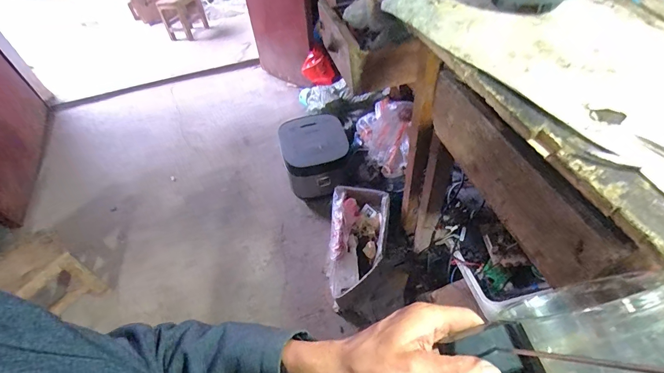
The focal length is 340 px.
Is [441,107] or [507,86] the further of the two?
[441,107]

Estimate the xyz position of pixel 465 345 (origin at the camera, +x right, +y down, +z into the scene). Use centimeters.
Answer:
(10.1, 12.0, 25.8)

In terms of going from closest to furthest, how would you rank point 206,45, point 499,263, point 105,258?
point 499,263 < point 105,258 < point 206,45

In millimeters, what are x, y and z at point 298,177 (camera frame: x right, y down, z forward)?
(-127, -36, 1299)

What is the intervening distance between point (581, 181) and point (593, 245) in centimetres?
9.8

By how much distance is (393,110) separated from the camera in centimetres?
127.6

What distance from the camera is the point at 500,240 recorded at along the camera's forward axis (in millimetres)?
828

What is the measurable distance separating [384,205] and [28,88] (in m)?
1.90

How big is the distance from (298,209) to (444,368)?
1.14 m

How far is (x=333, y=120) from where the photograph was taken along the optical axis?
132.8 cm

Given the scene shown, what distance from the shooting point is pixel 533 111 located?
0.41 meters

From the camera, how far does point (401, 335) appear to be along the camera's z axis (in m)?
0.27

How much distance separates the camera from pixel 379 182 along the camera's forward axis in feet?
4.30

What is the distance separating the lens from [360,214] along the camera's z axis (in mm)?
1139

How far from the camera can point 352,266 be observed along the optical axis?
3.497 ft

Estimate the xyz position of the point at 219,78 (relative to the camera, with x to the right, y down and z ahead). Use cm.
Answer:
(-58.7, -56.0, 177.2)

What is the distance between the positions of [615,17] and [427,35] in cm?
28.9

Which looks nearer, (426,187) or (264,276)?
(426,187)

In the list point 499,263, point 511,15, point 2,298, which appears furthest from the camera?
point 499,263

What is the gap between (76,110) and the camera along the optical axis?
186.2 centimetres

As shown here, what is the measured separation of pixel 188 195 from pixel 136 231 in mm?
250

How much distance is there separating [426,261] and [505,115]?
2.378 ft

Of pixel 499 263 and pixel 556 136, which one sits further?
pixel 499 263
